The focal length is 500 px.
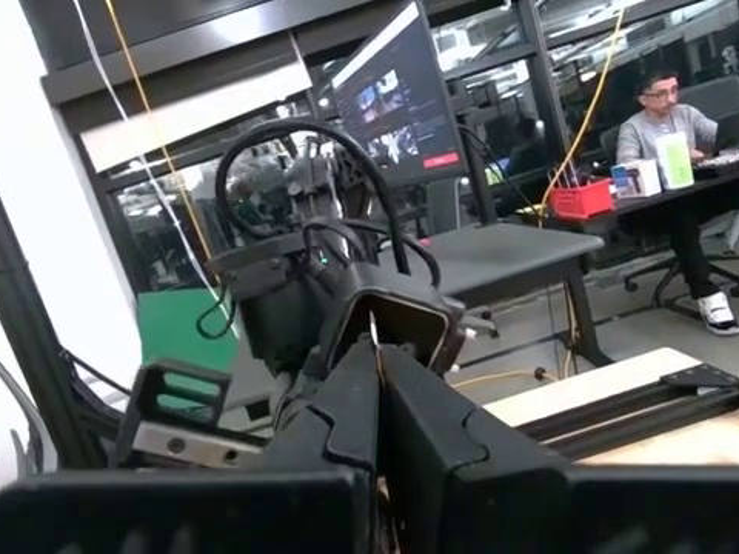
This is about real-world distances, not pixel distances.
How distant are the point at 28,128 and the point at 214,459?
130.19 inches

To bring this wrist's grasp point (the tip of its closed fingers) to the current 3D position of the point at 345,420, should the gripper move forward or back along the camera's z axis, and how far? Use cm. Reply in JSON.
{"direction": "back", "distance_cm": 4.0}

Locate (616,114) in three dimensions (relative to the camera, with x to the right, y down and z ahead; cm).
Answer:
(162.0, -107.0, 339.1)

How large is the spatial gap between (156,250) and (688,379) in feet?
10.814

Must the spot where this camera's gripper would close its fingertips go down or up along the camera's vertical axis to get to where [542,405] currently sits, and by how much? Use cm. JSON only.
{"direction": "down", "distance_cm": 16.0}

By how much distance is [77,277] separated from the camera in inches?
108.83

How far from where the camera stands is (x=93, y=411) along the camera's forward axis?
512 millimetres

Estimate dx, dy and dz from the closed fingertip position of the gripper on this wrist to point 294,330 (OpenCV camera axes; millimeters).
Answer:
(-43, 10, 154)

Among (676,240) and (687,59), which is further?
(687,59)

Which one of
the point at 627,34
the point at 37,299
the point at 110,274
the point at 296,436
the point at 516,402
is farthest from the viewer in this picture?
the point at 627,34

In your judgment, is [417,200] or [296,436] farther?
[417,200]

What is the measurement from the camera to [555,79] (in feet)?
11.396

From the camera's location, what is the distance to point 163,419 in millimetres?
183

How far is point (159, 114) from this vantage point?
3153mm

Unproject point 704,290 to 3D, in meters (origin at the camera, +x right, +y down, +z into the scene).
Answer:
(1.725, 0.068, 2.689)

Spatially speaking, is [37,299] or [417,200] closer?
[37,299]

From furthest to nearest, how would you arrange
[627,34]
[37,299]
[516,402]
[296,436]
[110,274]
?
1. [627,34]
2. [110,274]
3. [516,402]
4. [37,299]
5. [296,436]

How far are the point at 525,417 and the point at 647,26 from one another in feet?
12.304

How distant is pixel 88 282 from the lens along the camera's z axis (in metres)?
2.839

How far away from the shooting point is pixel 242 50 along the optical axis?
311.0 centimetres

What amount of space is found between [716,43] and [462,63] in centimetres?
169.0

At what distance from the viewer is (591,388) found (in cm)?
72.1

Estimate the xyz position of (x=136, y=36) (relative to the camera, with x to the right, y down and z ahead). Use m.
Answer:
(-1.461, -1.507, 3.004)

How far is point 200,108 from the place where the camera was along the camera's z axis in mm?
3171

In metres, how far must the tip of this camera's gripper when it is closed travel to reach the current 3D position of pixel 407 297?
0.101

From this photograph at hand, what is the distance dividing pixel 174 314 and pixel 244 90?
4.918 feet
